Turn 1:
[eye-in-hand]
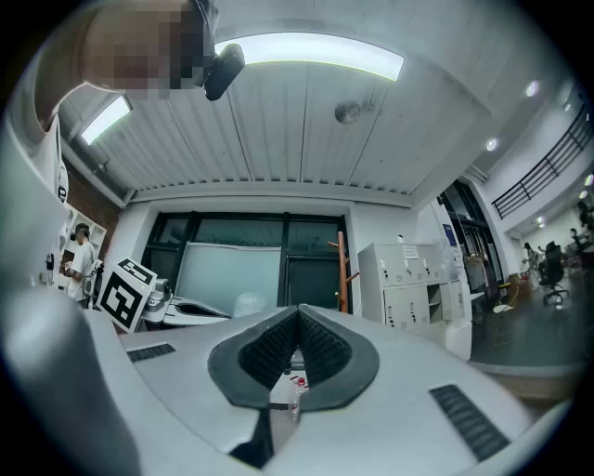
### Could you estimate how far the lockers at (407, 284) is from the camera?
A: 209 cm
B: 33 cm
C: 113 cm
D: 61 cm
C: 113 cm

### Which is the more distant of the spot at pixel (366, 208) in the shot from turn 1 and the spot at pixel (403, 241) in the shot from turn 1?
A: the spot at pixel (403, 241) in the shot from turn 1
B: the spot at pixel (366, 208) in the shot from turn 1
B: the spot at pixel (366, 208) in the shot from turn 1

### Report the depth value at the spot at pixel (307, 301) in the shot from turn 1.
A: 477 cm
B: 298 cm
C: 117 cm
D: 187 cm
D: 187 cm

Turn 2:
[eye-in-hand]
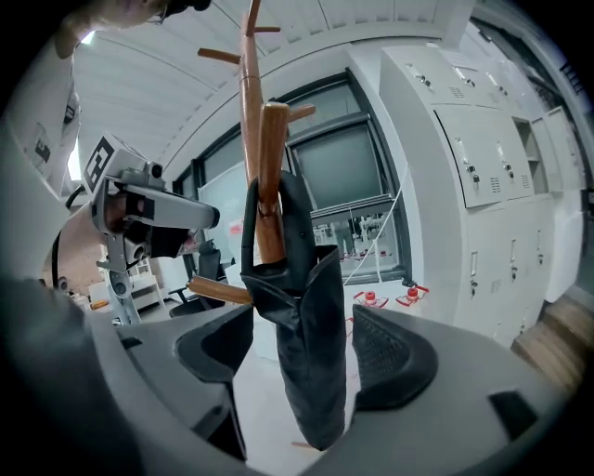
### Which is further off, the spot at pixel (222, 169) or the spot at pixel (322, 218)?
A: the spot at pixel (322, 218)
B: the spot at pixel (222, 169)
B: the spot at pixel (222, 169)

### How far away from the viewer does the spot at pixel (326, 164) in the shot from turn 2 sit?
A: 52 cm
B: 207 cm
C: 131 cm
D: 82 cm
C: 131 cm

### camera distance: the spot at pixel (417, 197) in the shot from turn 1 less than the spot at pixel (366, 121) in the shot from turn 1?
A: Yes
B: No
B: No

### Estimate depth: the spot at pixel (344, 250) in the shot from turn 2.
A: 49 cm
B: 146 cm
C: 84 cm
B: 146 cm

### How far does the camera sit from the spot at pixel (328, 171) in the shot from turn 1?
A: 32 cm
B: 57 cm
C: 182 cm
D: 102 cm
C: 182 cm

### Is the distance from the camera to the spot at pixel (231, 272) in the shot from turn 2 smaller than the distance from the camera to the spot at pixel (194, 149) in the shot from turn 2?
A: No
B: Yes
B: Yes

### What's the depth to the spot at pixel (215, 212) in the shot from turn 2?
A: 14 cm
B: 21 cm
A: 14 cm

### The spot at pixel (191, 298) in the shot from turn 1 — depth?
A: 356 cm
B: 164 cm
B: 164 cm

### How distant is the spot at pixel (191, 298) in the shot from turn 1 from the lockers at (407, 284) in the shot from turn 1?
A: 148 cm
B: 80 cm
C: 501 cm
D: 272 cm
D: 272 cm

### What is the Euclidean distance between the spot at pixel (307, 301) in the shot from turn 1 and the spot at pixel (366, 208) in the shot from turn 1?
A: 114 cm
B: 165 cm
B: 165 cm

